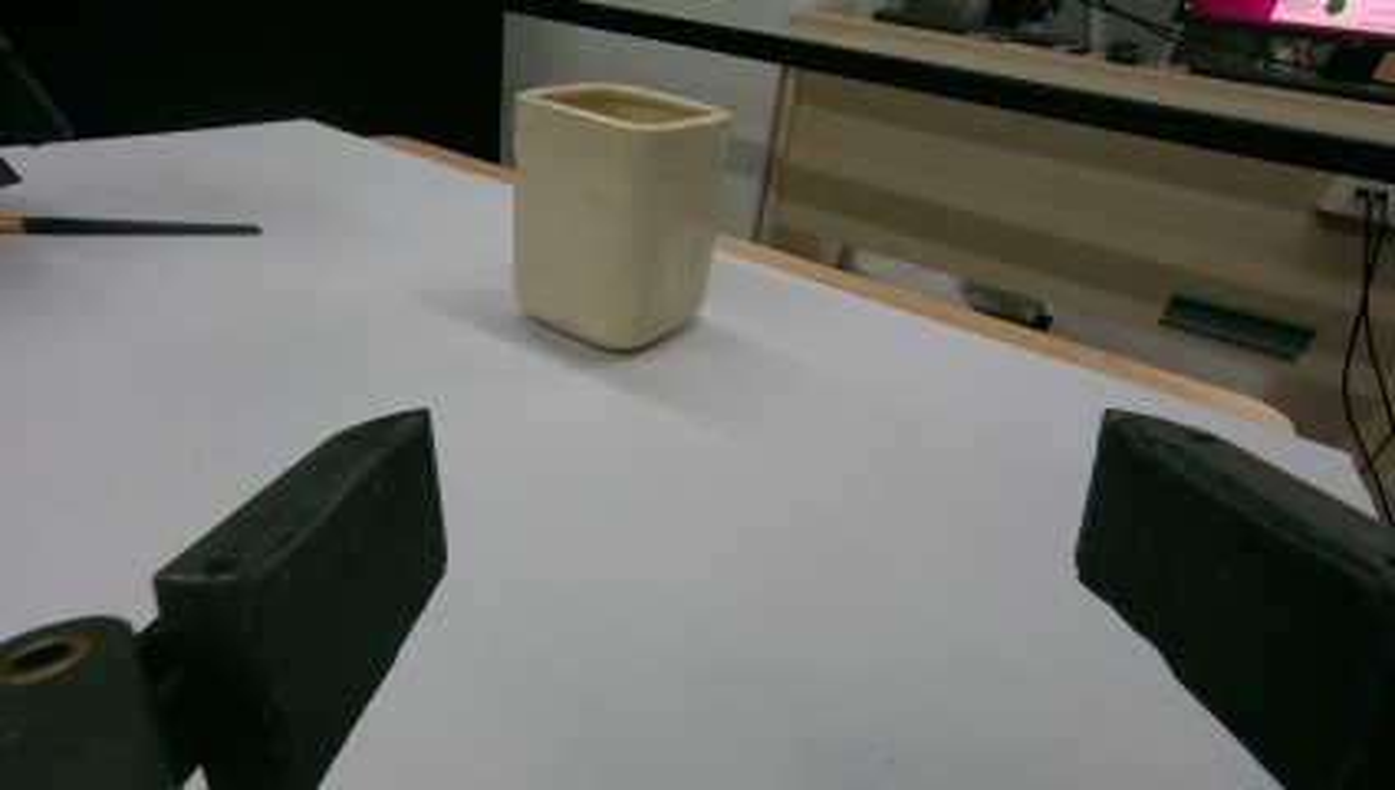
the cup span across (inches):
4
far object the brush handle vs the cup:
brush handle
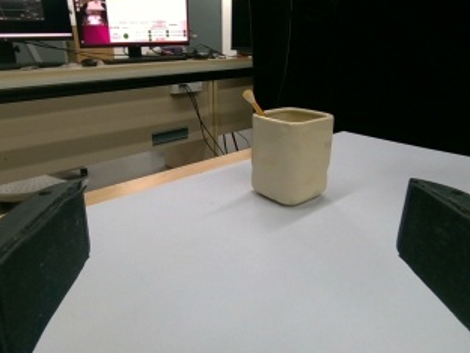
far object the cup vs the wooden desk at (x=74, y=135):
wooden desk
